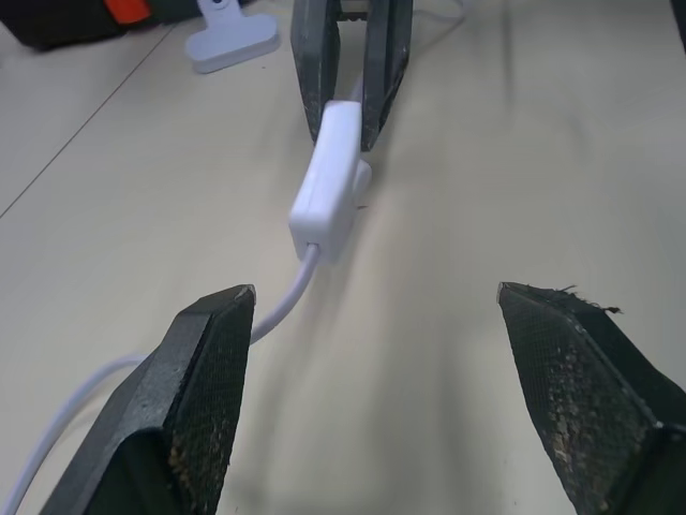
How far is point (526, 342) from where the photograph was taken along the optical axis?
8.9cm

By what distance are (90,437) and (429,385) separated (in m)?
0.127

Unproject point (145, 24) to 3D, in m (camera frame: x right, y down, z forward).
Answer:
(-0.189, -0.225, 0.399)

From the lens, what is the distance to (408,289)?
188 mm

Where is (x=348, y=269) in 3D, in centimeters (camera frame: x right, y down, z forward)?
(0.3, 0.5, 19.9)

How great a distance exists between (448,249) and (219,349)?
0.464 ft

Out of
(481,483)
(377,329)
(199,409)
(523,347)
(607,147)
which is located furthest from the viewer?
(607,147)

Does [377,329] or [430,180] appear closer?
[377,329]

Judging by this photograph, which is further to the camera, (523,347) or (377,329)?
(377,329)

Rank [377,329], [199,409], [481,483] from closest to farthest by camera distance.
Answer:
[199,409], [481,483], [377,329]

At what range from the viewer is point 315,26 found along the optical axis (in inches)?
6.64

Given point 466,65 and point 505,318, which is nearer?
point 505,318

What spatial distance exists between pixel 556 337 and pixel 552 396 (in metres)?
0.011

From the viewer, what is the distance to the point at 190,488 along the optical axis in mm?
64

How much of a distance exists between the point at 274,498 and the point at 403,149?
18.2 centimetres

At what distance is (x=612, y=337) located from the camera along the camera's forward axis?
6.9 centimetres

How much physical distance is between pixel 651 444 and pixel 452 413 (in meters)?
0.103

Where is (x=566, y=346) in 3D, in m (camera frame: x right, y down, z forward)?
(0.039, 0.015, 0.073)

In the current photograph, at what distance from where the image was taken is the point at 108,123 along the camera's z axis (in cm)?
31.2

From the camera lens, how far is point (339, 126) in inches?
6.51

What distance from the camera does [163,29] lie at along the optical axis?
1.281ft

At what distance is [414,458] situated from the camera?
5.86 inches

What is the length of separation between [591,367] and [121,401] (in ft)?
0.237
